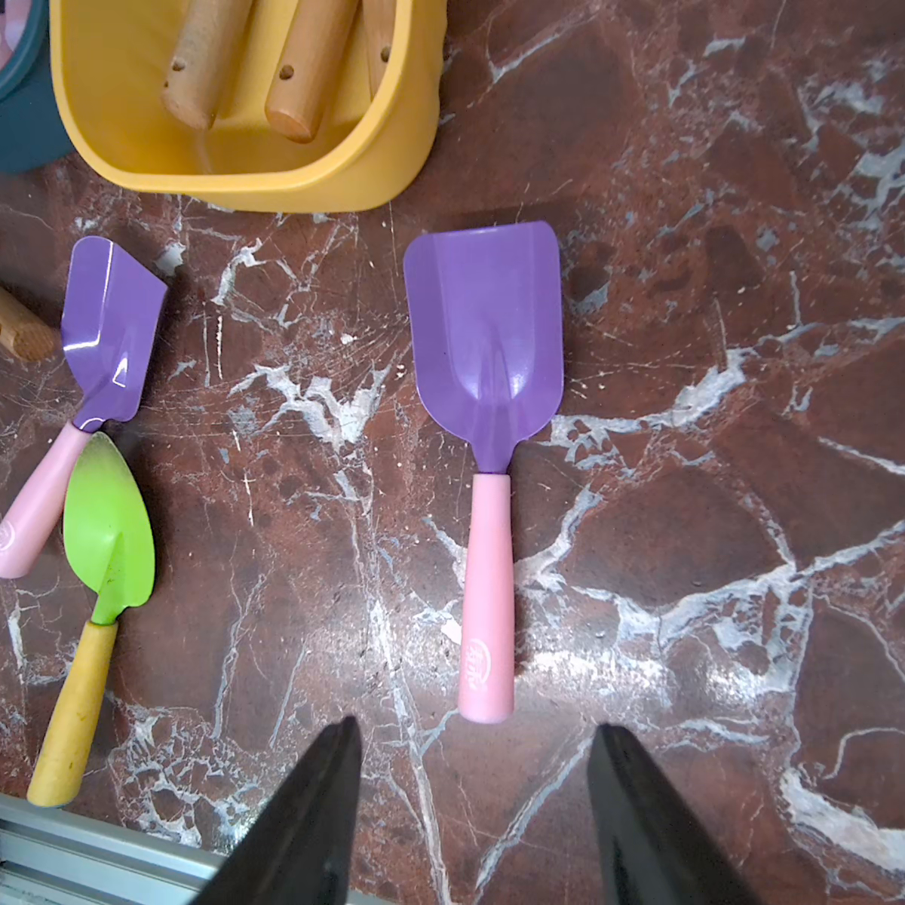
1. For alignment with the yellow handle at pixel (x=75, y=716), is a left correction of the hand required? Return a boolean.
true
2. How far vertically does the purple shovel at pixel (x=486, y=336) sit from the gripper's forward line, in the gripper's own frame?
up 3.0 cm
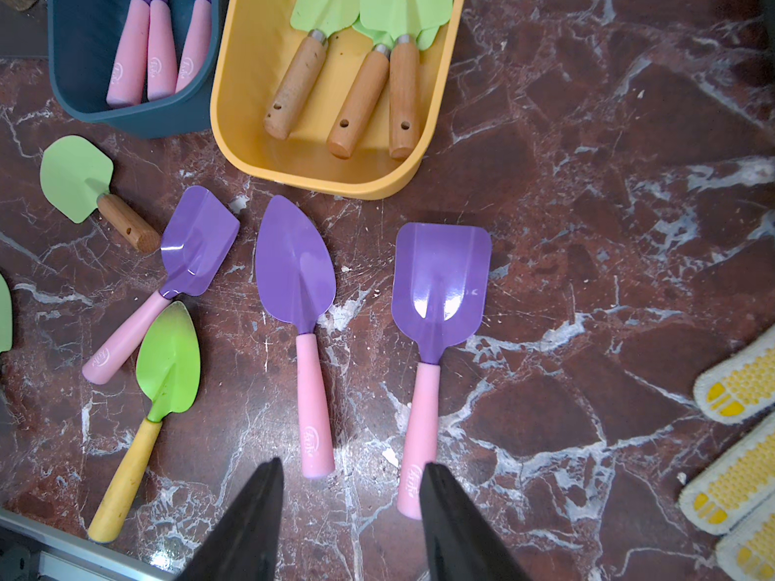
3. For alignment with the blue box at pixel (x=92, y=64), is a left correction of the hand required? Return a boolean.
true
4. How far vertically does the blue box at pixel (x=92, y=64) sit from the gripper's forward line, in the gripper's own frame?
up 12.2 cm
